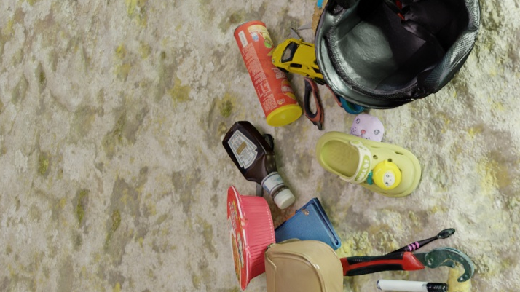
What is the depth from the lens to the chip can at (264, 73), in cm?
132.1
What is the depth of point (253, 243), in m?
1.222
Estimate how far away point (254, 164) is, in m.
1.280
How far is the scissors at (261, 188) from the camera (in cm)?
134.4
